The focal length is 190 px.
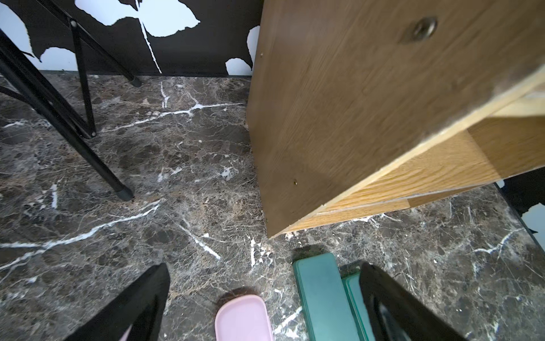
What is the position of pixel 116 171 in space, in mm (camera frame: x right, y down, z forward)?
(-263, 9, 333)

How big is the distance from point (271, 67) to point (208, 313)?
0.331m

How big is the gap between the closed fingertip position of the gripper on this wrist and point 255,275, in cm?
24.3

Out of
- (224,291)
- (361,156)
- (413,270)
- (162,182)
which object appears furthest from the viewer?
(413,270)

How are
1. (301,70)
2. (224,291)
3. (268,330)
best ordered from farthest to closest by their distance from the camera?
(224,291)
(268,330)
(301,70)

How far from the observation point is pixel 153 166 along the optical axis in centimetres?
35.0

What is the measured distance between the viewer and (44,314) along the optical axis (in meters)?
0.241

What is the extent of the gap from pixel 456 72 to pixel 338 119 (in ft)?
0.211

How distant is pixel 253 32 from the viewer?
0.441 metres

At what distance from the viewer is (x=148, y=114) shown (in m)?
0.394

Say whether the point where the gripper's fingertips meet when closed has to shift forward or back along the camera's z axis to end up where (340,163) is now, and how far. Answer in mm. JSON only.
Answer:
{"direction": "forward", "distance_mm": 36}

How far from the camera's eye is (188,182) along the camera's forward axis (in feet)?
1.149

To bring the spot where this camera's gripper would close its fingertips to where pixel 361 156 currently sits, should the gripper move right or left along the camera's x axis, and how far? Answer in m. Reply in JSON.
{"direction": "right", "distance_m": 0.055}

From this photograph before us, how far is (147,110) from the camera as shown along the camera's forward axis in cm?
39.6

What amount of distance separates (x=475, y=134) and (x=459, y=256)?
0.865ft

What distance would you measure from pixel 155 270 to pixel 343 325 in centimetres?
30.6

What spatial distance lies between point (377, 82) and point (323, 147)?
0.059 metres

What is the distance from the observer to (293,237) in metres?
0.346

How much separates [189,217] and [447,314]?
48.6 cm

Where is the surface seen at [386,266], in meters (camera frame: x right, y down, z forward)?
(0.223, 0.178, 0.358)

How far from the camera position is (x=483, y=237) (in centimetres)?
43.3

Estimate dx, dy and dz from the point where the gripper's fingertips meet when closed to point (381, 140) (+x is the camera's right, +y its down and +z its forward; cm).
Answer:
(5.8, -6.3, 0.3)

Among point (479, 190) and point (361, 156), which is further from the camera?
point (479, 190)

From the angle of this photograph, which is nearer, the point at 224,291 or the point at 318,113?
the point at 318,113

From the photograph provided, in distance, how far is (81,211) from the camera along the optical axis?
11.67 inches

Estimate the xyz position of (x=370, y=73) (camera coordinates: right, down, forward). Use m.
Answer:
(0.054, -0.045, 0.100)

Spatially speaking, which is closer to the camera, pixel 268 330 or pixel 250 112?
pixel 268 330
